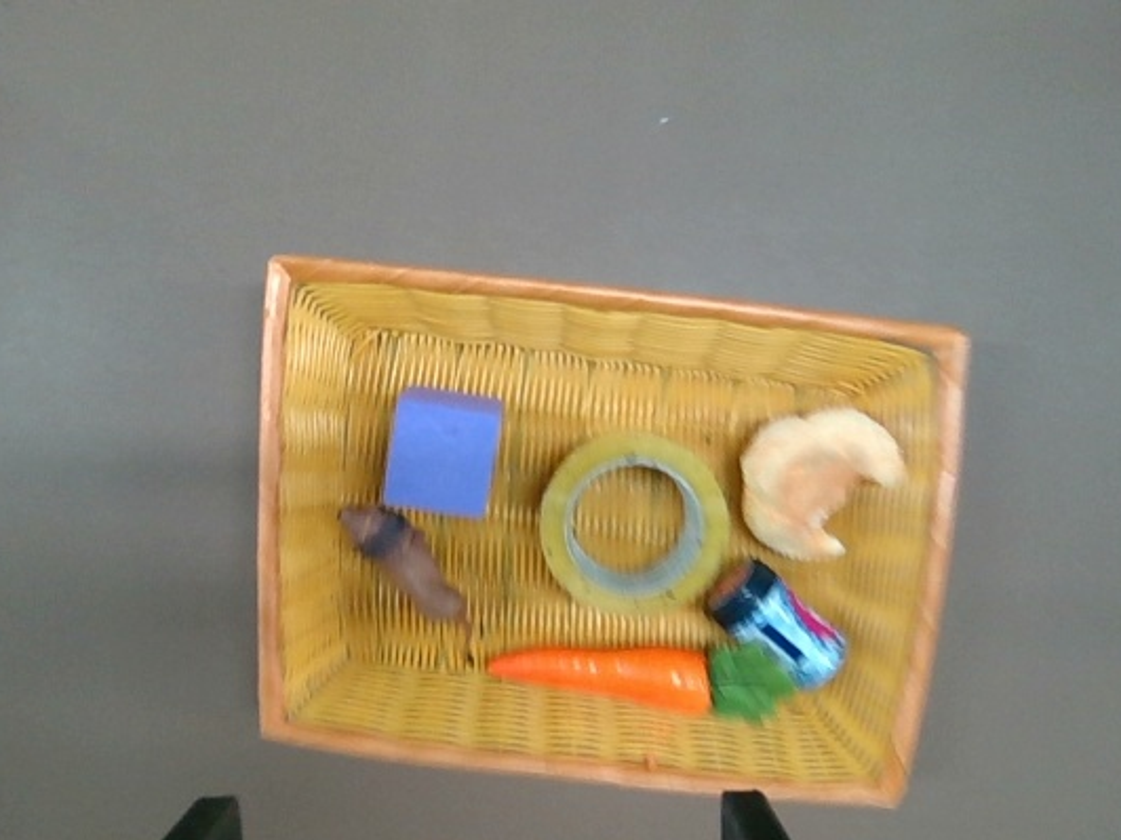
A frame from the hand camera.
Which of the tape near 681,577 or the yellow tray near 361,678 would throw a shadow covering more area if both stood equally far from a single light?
the yellow tray
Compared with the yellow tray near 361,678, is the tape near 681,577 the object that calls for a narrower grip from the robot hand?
yes
